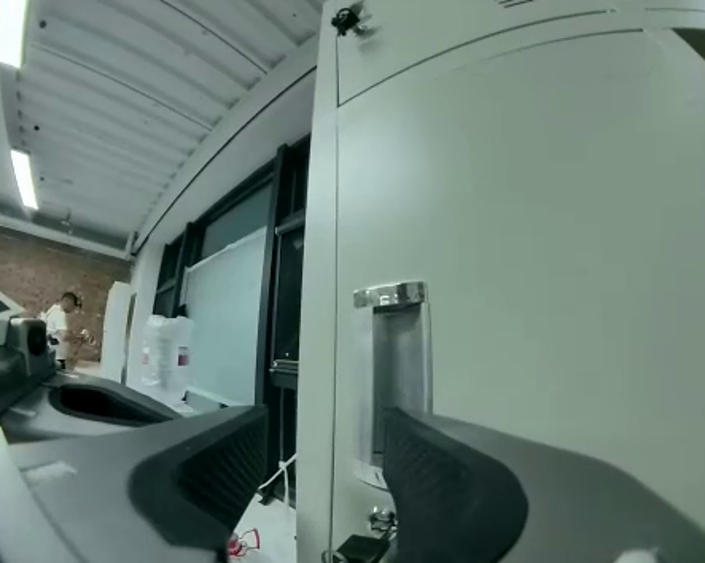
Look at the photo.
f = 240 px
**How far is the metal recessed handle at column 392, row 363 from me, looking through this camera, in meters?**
approx. 0.121 meters

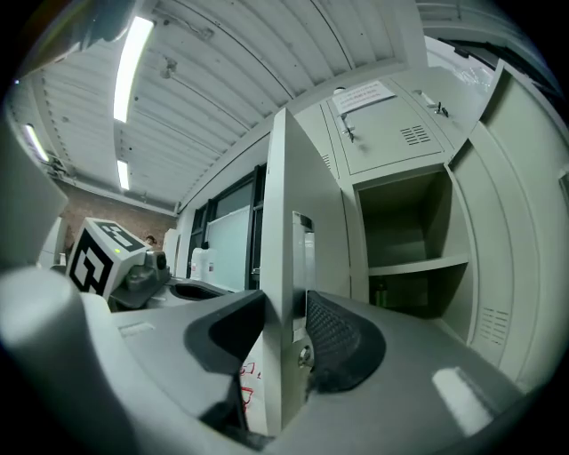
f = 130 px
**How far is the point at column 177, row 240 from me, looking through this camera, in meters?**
approx. 2.923 meters

